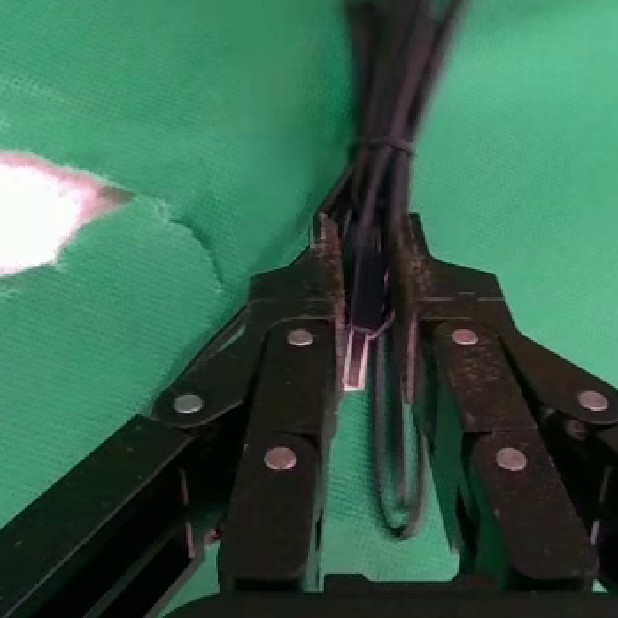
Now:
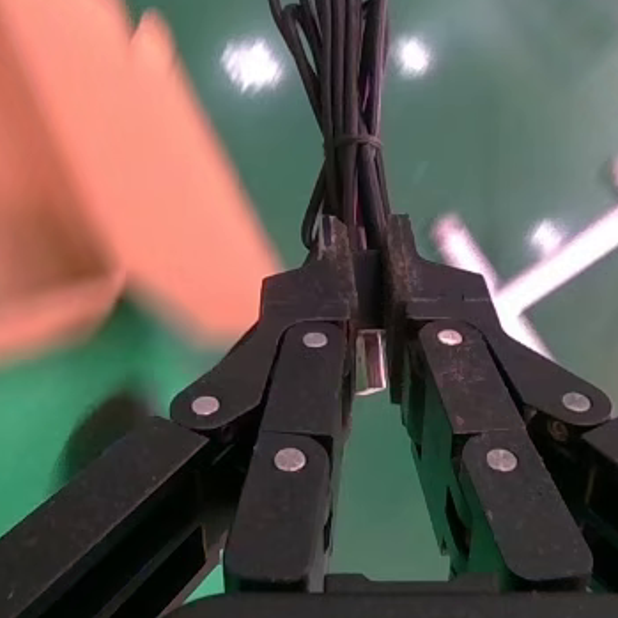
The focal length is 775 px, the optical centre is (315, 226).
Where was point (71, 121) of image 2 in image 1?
out of view
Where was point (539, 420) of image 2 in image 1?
on the gripper
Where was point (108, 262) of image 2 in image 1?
out of view
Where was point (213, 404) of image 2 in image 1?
on the gripper
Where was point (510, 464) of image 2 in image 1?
on the gripper
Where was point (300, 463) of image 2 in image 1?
on the gripper
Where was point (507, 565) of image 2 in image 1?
on the gripper
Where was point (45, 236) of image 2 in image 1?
out of view
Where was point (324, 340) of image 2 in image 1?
on the gripper
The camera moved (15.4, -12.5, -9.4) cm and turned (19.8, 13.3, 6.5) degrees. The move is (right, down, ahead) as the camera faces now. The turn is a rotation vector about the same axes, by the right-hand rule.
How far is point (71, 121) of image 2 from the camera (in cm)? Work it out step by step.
In image 1: out of view, so can't triangulate
Depth by eye ≈ 46.5 cm
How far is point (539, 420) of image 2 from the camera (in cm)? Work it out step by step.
In image 1: it moves with the camera, so can't triangulate
Depth by eye ≈ 9.9 cm
